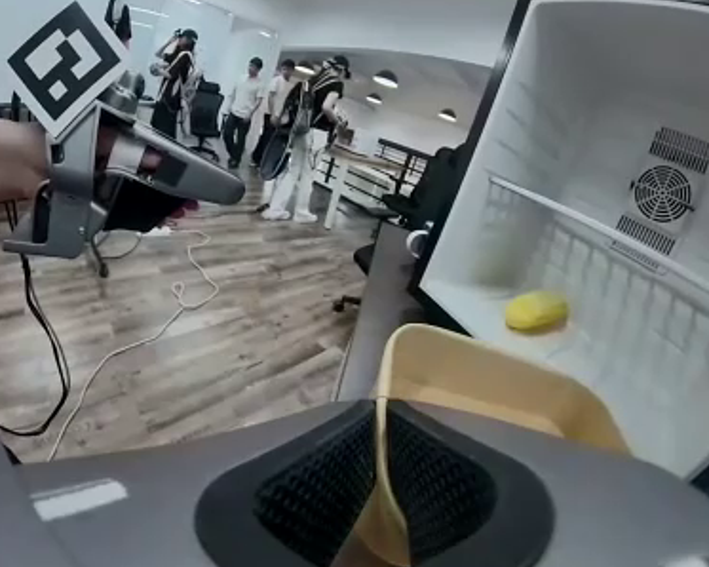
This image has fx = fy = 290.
Need depth of pixel (392, 130) from the camera. In m, please. 4.05 m
Need depth of pixel (308, 48) from the camera. In m, please. 3.48 m
Need depth of pixel (358, 181) from the camera. In m, please. 3.68 m
Need depth of pixel (198, 429) from the camera. In m, please. 0.93 m
Need depth of pixel (219, 54) from the camera. In m, please. 3.47 m
Need depth of pixel (337, 312) from the camera. In m, please. 1.73 m
Please report the distance between the lens and pixel (295, 347). In m, please. 1.41 m
For the log: distance between pixel (337, 312) and pixel (308, 48), in m? 4.11 m
